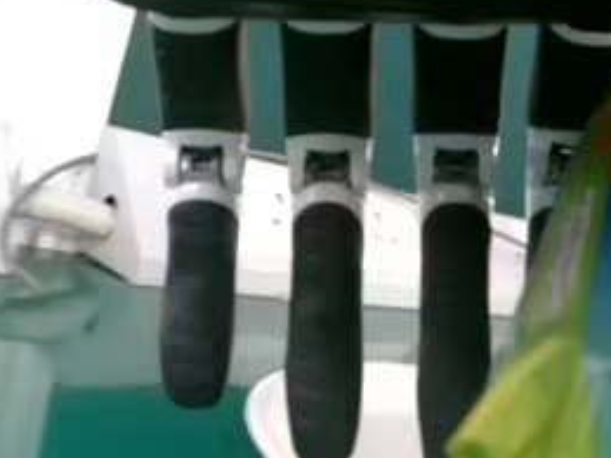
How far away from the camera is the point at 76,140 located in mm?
599

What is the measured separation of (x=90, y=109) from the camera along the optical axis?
1.973 ft

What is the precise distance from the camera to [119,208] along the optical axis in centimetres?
58.1

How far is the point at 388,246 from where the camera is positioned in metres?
0.718

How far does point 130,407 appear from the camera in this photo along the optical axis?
0.383 m

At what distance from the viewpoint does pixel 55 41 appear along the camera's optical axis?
57.6 cm

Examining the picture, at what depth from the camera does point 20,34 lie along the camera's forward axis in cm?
56.2

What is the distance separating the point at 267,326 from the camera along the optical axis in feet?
1.836

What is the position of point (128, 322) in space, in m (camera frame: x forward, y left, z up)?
(0.490, 0.093, -0.049)

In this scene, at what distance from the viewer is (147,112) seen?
0.631 metres
